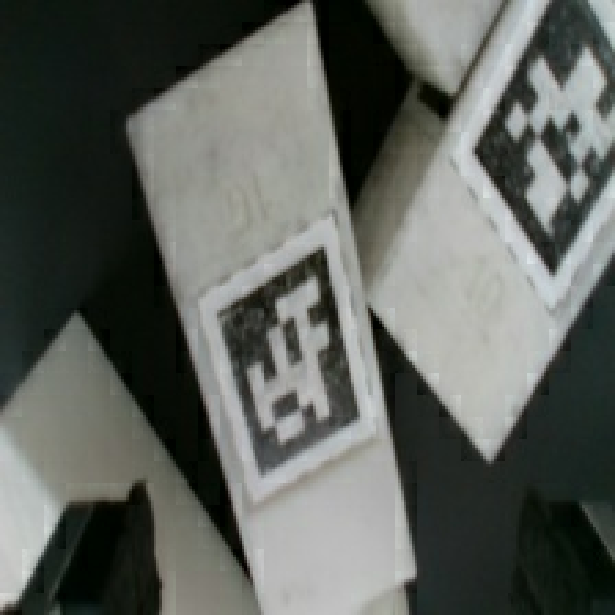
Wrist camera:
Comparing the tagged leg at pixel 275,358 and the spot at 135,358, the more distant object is the spot at 135,358.
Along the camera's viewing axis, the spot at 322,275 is seventy-three millimetres out.
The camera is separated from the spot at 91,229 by one hundred millimetres.
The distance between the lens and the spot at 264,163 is sixty-nine millimetres.
